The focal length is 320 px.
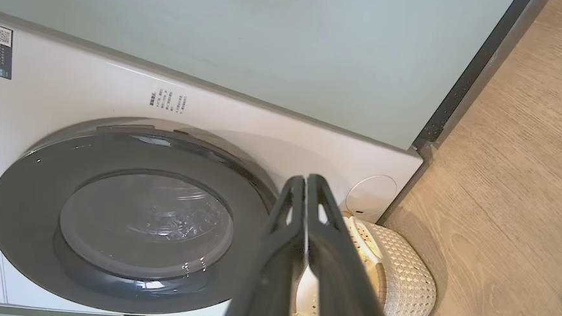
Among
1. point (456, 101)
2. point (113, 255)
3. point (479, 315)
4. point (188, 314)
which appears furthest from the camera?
point (188, 314)

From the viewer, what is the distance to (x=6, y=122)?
44.1cm

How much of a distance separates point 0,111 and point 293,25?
40.3cm

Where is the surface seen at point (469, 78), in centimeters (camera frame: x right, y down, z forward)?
(32.3, -13.6, 50.4)

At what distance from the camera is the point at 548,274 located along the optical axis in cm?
37.3

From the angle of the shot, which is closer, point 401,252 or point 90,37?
point 90,37

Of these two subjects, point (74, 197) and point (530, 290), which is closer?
point (530, 290)

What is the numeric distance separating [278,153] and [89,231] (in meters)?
0.38

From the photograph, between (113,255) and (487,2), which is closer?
(487,2)

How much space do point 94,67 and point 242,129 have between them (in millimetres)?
209

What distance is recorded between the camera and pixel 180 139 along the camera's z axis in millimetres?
446

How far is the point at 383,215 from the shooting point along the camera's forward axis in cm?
68.9

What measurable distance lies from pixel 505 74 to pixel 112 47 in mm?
607

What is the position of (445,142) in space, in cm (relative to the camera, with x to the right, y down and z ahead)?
(32.3, -2.9, 58.9)

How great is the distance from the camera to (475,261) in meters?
0.47

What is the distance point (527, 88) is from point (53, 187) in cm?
75.1

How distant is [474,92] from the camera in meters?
0.53

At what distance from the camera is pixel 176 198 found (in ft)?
1.90

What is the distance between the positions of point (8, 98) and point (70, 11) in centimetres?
15.1

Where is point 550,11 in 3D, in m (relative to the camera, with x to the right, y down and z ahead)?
(0.439, -0.239, 0.453)

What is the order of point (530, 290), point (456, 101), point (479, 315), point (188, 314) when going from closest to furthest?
point (530, 290) < point (479, 315) < point (456, 101) < point (188, 314)

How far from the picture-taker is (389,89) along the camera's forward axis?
0.49 meters

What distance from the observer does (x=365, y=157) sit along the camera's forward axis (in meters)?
0.56
